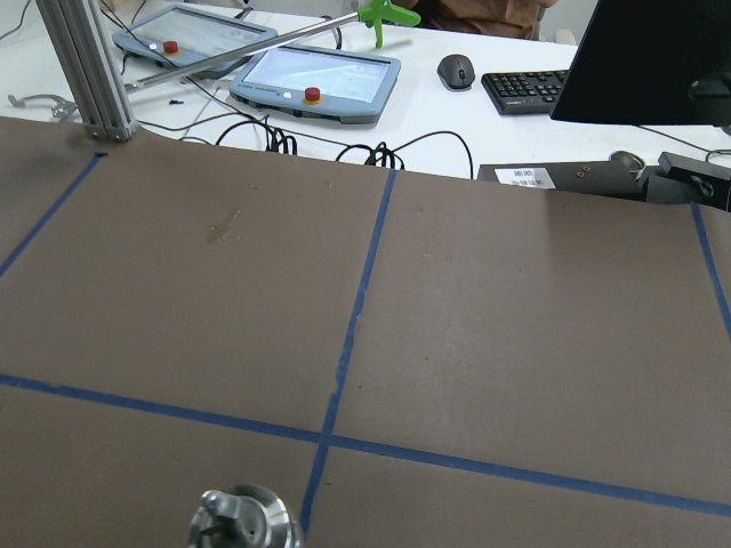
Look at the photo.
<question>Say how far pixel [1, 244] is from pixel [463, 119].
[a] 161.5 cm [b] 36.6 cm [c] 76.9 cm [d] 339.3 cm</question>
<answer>c</answer>
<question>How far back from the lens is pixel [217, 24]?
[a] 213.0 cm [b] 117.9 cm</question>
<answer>b</answer>
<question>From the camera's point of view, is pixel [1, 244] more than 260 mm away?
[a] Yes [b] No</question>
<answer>a</answer>
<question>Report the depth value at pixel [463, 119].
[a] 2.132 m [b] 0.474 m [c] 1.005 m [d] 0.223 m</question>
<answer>c</answer>
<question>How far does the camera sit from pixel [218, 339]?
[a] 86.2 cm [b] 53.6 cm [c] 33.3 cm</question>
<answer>b</answer>
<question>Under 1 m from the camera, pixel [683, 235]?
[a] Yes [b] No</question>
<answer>a</answer>
